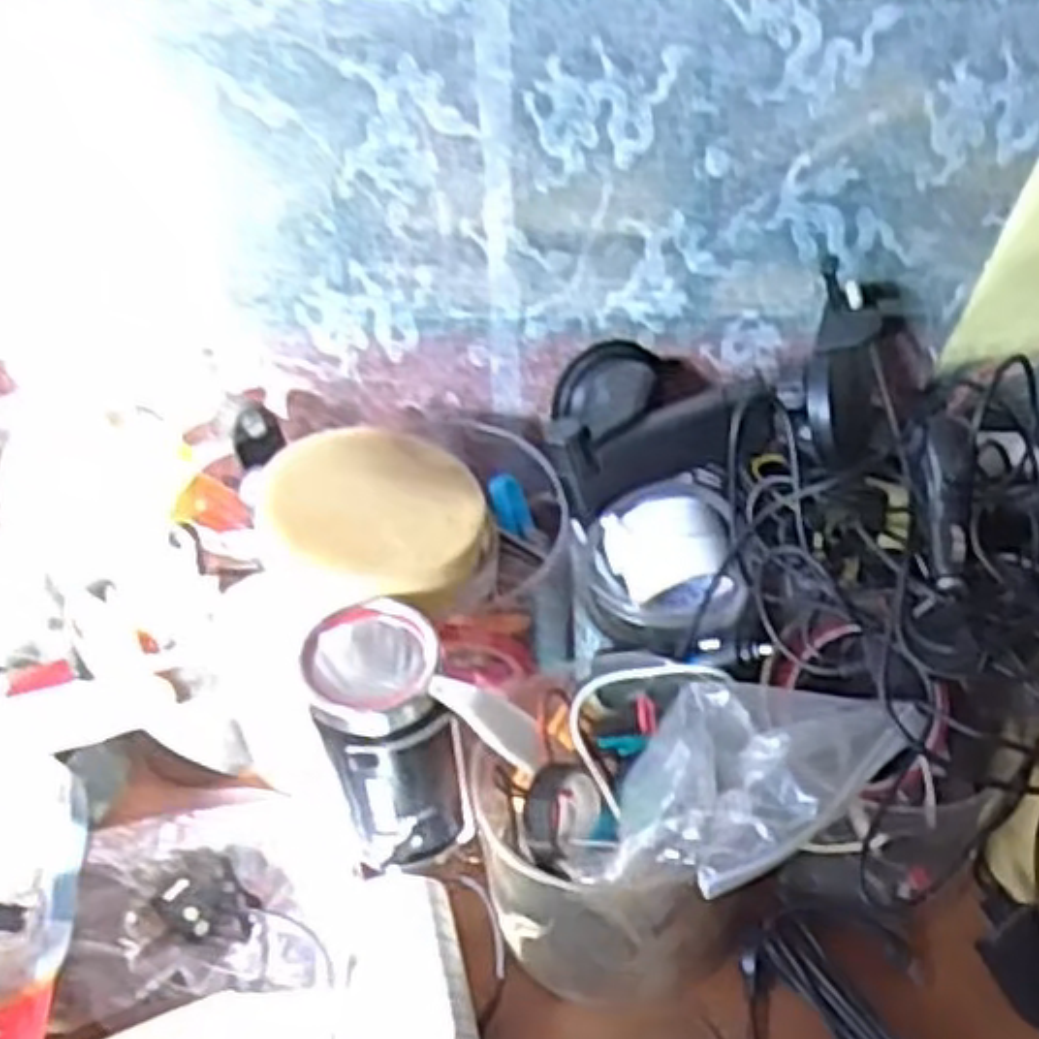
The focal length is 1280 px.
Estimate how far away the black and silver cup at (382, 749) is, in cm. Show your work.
Opposite edges: (359, 602), (413, 868)
True span ≈ 12.5 cm
Apparent span = √((413 − 359)² + (868 − 602)²) = 271 px
Depth = focal length × true span / apparent span = 1280 × 12.5 / 271 = 59.0 cm
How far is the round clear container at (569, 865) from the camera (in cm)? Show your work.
Opposite edges: (594, 676), (652, 999)
True span ≈ 15.2 cm
Apparent span = √((652 − 594)² + (999 − 676)²) = 328 px
Depth = focal length × true span / apparent span = 1280 × 15.2 / 328 = 59.3 cm
